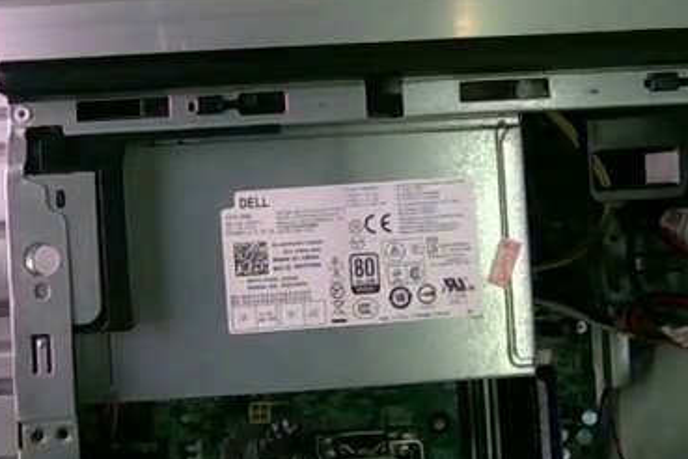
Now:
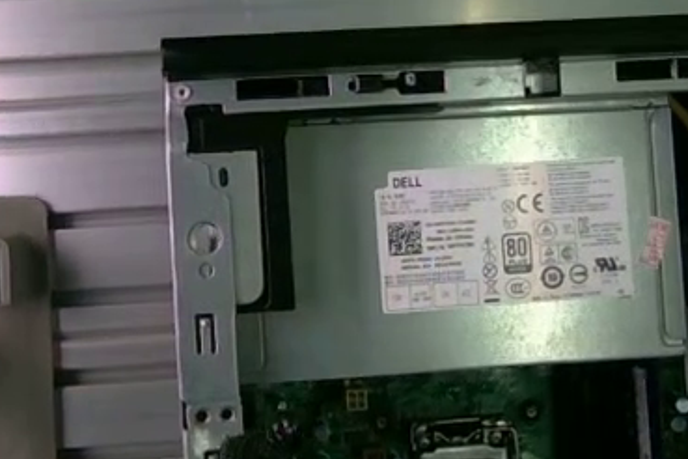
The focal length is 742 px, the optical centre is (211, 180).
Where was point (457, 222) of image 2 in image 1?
[304, 243]
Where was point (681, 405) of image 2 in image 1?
[587, 418]
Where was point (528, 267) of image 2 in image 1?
[376, 287]
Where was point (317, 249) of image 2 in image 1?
[163, 268]
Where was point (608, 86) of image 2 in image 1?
[451, 107]
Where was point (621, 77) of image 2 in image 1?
[465, 97]
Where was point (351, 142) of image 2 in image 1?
[198, 163]
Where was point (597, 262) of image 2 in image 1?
[445, 282]
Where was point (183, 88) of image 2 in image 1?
[23, 110]
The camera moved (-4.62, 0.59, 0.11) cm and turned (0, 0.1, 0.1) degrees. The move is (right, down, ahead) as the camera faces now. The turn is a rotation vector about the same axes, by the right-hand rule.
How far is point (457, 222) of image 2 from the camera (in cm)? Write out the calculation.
Match in image 1: (304, 243)
Lens distortion: small
Corrected for the turn = (304, 243) rotated by (0, -0.1, -0.1) degrees = (303, 243)
Shift in x = 303 - 457 = -154 px
Pixels from centre = 303 - 211 = 92 px
Depth = (focal length * move right - pixels from centre * move ahead) / shift = (742 * (-4.62) - 92 * 0.11) / (-154) = (-3428.04 - 10.12) / (-154) = -3438.16 / (-154) = 22.3 cm
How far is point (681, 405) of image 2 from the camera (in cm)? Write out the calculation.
Match in image 1: (587, 418)
Lens distortion: small
Corrected for the turn = (587, 418) rotated by (0, -0.1, -0.1) degrees = (586, 417)
Shift in x = 586 - 681 = -95 px
Pixels from centre = 586 - 211 = 375 px
Depth = (focal length * move right - pixels from centre * move ahead) / shift = (742 * (-4.62) - 375 * 0.11) / (-95) = (-3428.04 - 41.25) / (-95) = -3469.29 / (-95) = 36.5 cm
